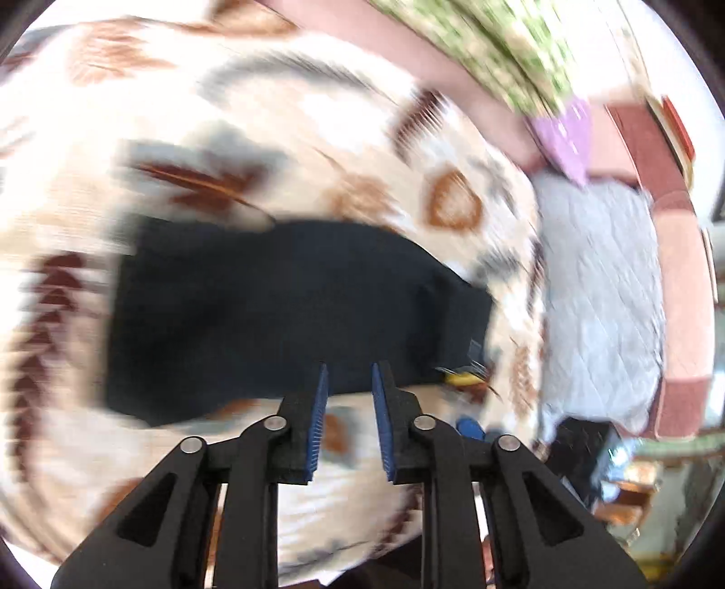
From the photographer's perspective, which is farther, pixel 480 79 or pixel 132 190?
pixel 480 79

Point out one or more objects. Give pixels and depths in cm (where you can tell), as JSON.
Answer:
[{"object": "patterned bedspread", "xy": [316, 135], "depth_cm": 24.5}, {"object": "grey quilted cover", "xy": [602, 290]}, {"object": "green floral pillow", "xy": [512, 54]}, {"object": "dark pants", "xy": [290, 312], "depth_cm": 19.7}, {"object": "lilac cloth", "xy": [566, 135]}]

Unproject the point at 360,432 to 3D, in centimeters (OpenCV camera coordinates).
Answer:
(1.1, 12.5, 23.6)

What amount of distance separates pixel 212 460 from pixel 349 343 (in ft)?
0.543

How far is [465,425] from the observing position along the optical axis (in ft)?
1.028

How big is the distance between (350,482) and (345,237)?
0.736ft

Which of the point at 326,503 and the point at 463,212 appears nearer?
the point at 326,503

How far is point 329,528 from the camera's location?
200 millimetres

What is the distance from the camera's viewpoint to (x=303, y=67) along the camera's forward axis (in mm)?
245

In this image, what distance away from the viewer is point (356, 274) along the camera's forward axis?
23.2 cm

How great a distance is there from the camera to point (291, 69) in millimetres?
236

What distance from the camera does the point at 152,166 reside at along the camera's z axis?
6.28 inches

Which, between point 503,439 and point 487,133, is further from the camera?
point 487,133

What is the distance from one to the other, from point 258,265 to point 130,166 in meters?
0.137

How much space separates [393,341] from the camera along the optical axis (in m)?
0.249

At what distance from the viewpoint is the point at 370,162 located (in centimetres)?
27.9

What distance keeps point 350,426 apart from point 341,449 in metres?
0.023

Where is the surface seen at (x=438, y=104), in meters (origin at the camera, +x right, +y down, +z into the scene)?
(0.154, -0.329, 0.377)
